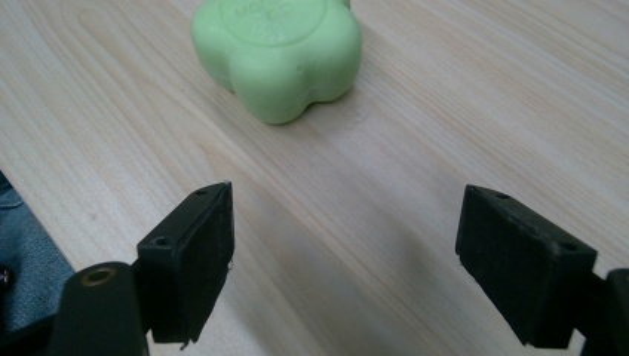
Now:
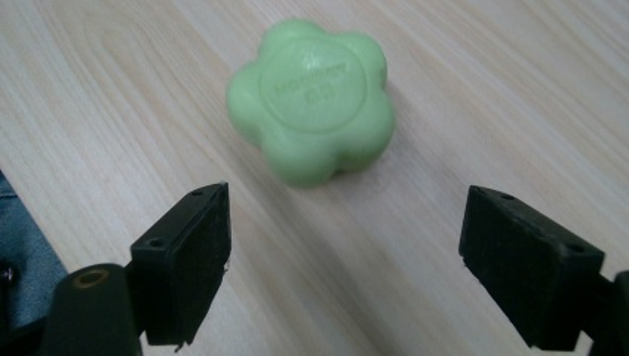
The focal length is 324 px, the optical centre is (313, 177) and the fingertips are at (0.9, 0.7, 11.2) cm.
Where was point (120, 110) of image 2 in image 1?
[103, 85]
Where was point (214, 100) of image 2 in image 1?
[188, 57]
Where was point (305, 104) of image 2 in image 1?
[266, 22]
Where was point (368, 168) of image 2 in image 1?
[345, 100]
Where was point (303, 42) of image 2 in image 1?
out of view
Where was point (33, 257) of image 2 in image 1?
[27, 258]
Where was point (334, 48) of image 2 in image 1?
out of view
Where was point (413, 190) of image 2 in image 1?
[395, 117]
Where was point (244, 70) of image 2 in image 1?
[204, 4]
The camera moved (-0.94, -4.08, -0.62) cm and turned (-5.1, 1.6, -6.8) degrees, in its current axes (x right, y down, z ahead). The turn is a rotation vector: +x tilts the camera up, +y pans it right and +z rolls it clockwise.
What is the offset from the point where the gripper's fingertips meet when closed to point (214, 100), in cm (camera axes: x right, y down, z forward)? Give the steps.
Same point in image 1: (188, 57)
Lens distortion: small
Corrected for the turn = (188, 57) rotated by (5.1, -1.6, 6.8) degrees = (190, 6)
Parallax in y = 6 − 100 = -94 px
Pixels from centre = 6 − 177 = -171 px
Depth = (focal length × move down − pixels from centre × move ahead) ÷ parallax = (324 × (-4.08) − (-171) × (-0.62)) ÷ (-94) = (-1321.92 − 106.02) ÷ (-94) = -1427.94 ÷ (-94) = 15.2 cm
Right of the camera = (x − centre x) × depth ÷ focal length = (214 − 313) × 15.2 ÷ 324 = -4.6 cm
Down from the camera = (y − centre y) × depth ÷ focal length = (100 − 177) × 15.2 ÷ 324 = -3.6 cm
From the fingertips = (right, down, depth) − fingertips = (-4.6, -3.6, 15.2) − (0.9, 0.7, 11.2) = (-5.5, -4.3, 4.0) cm
Would the fingertips close on that exact spot? no
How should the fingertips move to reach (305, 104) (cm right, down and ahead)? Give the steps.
Same point in image 1: (266, 22)
Lens distortion: small
Corrected for the turn = (266, 22) rotated by (5.1, -1.6, 6.8) degrees = (276, -21)
Parallax in y = -21 − 104 = -125 px
Pixels from centre = -21 − 177 = -198 px
Depth = (focal length × move down − pixels from centre × move ahead) ÷ parallax = (324 × (-4.08) − (-198) × (-0.62)) ÷ (-125) = (-1321.92 − 122.76) ÷ (-125) = -1444.68 ÷ (-125) = 11.6 cm
Right of the camera = (x − centre x) × depth ÷ focal length = (305 − 313) × 11.6 ÷ 324 = -0.3 cm
Down from the camera = (y − centre y) × depth ÷ focal length = (104 − 177) × 11.6 ÷ 324 = -2.6 cm
From the fingertips = (right, down, depth) − fingertips = (-0.3, -2.6, 11.6) − (0.9, 0.7, 11.2) = (-1.2, -3.3, 0.4) cm
Would the fingertips close on that exact spot? no
